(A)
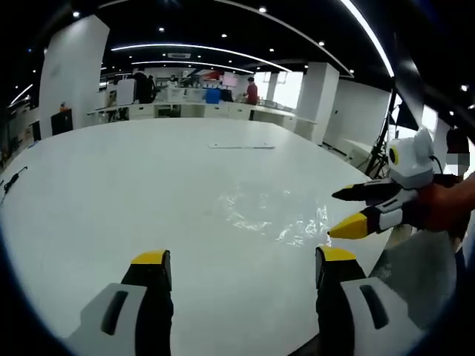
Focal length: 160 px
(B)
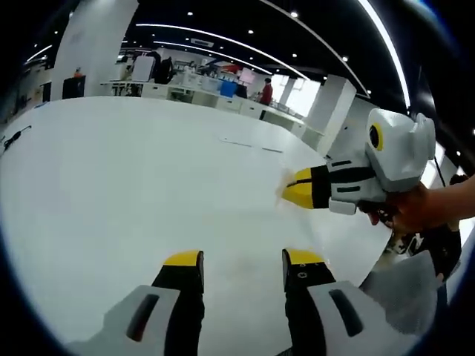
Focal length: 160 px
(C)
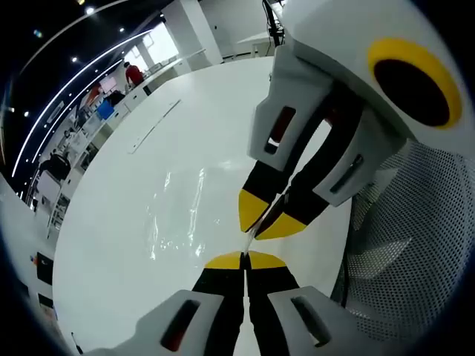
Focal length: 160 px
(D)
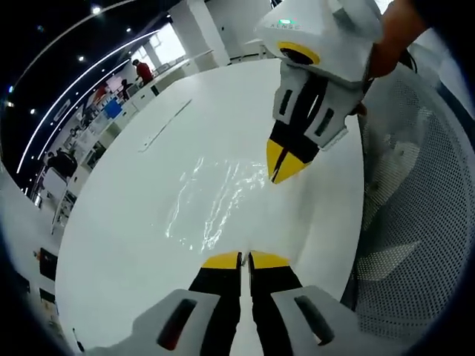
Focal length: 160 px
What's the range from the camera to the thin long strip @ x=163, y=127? 19.5 inches
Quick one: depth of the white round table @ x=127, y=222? 11.6 inches
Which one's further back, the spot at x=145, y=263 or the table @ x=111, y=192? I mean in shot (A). the table @ x=111, y=192
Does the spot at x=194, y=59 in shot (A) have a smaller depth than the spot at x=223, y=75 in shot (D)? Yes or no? no
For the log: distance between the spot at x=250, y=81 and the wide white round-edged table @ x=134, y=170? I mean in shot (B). 200.7 inches
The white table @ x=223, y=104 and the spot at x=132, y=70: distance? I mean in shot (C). 168.8 inches
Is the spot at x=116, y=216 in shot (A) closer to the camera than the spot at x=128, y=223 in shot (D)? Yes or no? yes
